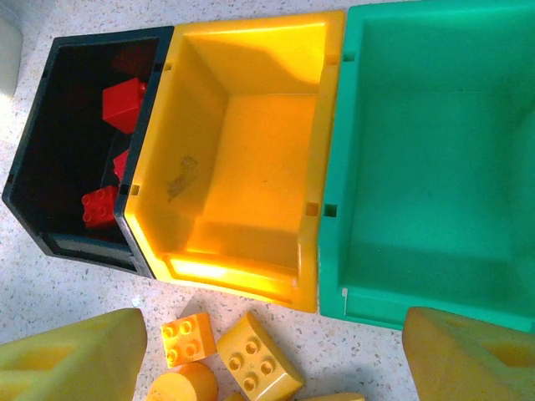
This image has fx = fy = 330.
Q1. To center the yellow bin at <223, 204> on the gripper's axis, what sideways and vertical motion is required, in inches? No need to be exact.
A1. Move 2 in left and 2 in down.

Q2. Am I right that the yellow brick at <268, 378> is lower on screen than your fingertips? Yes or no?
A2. Yes.

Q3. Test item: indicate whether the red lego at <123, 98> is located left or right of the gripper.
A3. left

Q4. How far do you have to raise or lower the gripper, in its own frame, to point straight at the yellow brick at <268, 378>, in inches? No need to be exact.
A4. You'd move 5 in down.

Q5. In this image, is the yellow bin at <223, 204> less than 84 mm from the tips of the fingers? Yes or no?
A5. no

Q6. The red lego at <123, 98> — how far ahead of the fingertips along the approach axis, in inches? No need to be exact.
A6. That'd be 9 in.

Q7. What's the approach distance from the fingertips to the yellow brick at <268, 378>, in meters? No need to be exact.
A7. Approximately 0.07 m.

